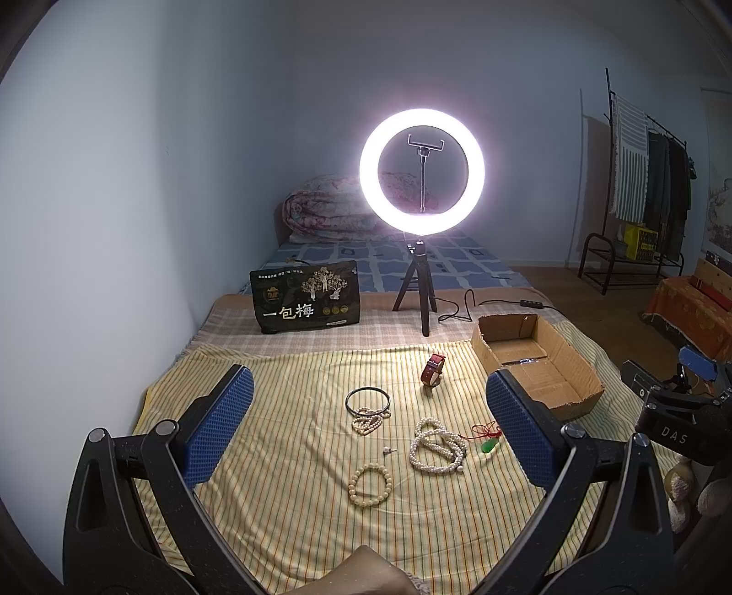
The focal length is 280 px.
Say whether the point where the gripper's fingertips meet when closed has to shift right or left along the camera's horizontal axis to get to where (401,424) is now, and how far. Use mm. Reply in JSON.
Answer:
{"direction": "right", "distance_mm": 52}

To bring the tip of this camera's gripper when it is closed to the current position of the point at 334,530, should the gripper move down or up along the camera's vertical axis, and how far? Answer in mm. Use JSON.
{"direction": "down", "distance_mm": 241}

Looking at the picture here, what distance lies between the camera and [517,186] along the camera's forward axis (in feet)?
5.62

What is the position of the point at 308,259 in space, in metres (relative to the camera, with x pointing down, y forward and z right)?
(-0.119, 1.129, -0.240)

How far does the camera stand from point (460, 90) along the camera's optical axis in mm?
1428

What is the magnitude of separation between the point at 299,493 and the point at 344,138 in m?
1.72

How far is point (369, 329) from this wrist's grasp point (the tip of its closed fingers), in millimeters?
501

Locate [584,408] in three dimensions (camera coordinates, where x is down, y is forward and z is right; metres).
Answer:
(0.192, 0.323, 0.350)

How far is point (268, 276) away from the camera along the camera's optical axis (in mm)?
575

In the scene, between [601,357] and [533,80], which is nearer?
[601,357]

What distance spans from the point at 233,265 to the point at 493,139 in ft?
5.74

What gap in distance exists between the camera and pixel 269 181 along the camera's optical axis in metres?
1.17

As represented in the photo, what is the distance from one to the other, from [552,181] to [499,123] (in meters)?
0.62

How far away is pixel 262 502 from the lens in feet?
0.84

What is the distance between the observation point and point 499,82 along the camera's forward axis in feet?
4.55

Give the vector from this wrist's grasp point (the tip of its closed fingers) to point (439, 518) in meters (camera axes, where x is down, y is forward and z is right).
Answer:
(0.235, 0.111, 0.086)

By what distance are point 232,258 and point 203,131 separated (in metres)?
0.41

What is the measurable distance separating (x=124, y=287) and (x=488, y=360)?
2.142 feet

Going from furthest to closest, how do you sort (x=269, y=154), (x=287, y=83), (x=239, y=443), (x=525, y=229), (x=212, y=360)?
(x=525, y=229) → (x=287, y=83) → (x=269, y=154) → (x=212, y=360) → (x=239, y=443)

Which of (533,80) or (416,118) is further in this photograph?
(533,80)

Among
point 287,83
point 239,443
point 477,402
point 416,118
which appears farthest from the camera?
point 287,83

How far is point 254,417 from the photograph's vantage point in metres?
0.38

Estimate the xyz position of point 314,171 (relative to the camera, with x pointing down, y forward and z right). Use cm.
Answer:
(-71.7, 160.5, -32.2)

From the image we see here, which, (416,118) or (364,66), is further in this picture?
(364,66)

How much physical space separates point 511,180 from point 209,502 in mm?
2164

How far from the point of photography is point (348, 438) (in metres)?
0.36

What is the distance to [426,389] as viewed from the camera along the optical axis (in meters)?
0.46
